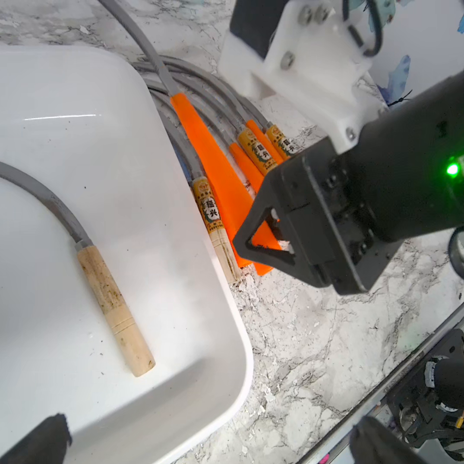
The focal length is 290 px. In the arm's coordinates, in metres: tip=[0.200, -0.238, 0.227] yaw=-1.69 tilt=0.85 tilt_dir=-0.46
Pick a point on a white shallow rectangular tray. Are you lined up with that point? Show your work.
White shallow rectangular tray: pixel (10, 89)
Where the gripper would land if it went straight down: (126, 386)
Gap right in the picture ≈ -0.138 m
Gap up in the picture ≈ 0.257 m
Picture right, in the arm's axes = (cos(yaw), sin(yaw)) = (cos(-1.69), sin(-1.69)) = (-0.119, -0.993)
Picture up, in the arm's axes = (-sin(yaw), cos(yaw)) = (0.993, -0.119)
Move = gap right × picture right + gap up × picture up = -0.138 × (-0.119, -0.993) + 0.257 × (0.993, -0.119) = (0.272, 0.106) m
Goal = tip + move = (0.200, -0.238) + (0.272, 0.106) = (0.472, -0.132) m
Distance to move = √(0.272² + 0.106²) = 0.292 m
Lined up (within 0.02 m)? 0.292 ≥ 0.02, so no
